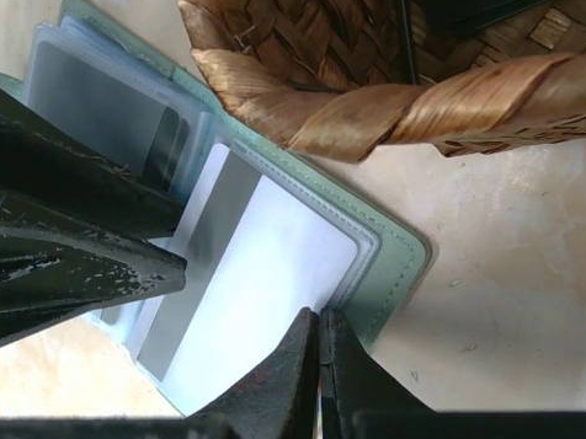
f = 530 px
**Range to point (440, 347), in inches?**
5.4 inches

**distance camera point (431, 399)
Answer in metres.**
0.141 metres

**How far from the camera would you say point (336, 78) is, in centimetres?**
8.9 centimetres

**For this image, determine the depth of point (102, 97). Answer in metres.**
0.188 metres

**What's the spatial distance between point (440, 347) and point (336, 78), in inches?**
3.2 inches

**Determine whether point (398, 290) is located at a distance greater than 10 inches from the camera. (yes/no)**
no

